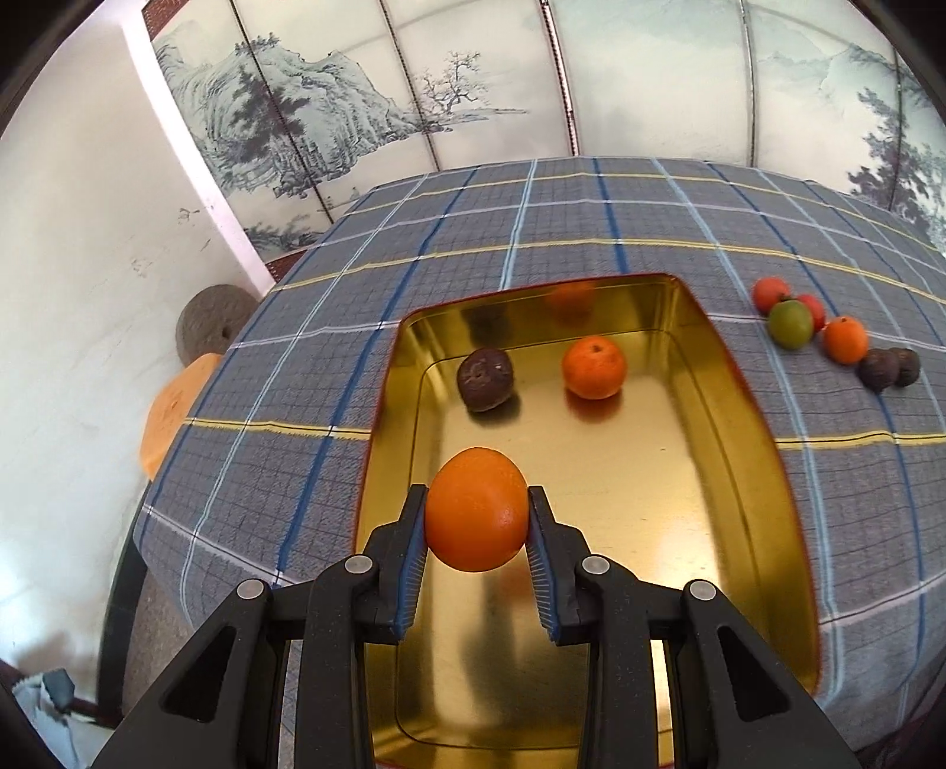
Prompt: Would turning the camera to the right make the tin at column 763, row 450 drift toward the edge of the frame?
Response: No.

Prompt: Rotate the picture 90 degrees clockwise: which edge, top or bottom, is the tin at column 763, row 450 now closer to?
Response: Bottom.

